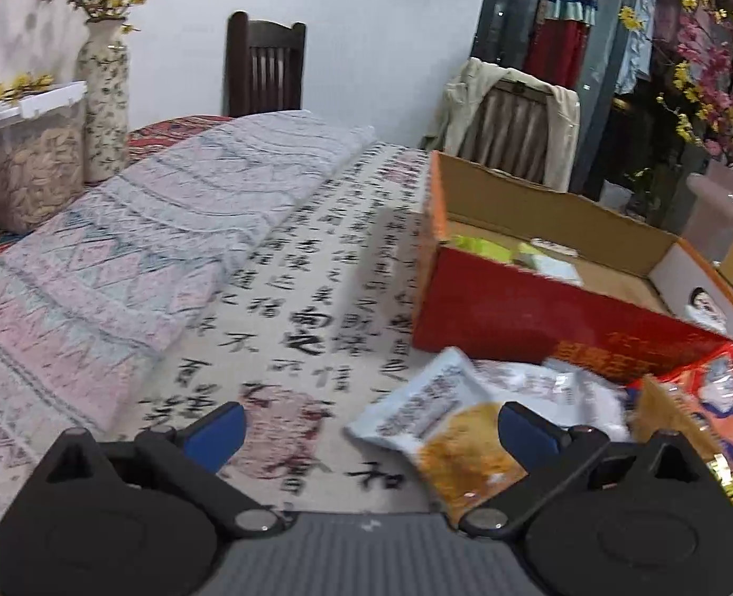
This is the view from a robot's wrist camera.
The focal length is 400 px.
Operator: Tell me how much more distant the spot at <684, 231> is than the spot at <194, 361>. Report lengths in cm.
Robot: 35.5
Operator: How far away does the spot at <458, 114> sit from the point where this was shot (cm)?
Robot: 124.9
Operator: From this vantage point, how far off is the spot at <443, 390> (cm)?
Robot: 17.9
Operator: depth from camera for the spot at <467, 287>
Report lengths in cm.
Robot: 20.3
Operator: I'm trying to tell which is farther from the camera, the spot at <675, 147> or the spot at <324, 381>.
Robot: spot at <675, 147>
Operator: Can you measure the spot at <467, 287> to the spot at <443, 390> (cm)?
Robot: 5.7
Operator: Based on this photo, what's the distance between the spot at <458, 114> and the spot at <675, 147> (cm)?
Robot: 299.7
